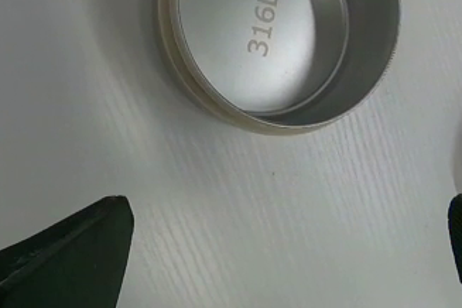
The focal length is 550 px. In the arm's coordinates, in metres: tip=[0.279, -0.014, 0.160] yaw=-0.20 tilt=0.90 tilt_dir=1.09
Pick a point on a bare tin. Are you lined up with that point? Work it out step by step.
Bare tin: at (274, 12)
Where the gripper would land if it went straight down: (195, 171)
Offset right in the picture ≈ 0.041 m
Offset up in the picture ≈ 0.084 m
Picture right, in the arm's axes = (cos(yaw), sin(yaw)) = (cos(-0.20), sin(-0.20)) = (0.980, -0.199)
Picture up, in the arm's axes = (-sin(yaw), cos(yaw)) = (0.199, 0.980)
Move = offset right · picture right + offset up · picture up = 0.041 · (0.980, -0.199) + 0.084 · (0.199, 0.980) = (0.057, 0.074) m
New position = tip + move = (0.279, -0.014) + (0.057, 0.074) = (0.336, 0.060) m
Distance to move = √(0.057² + 0.074²) = 0.093 m
Lined up (within 0.02 m)? 0.093 ≥ 0.02, so no
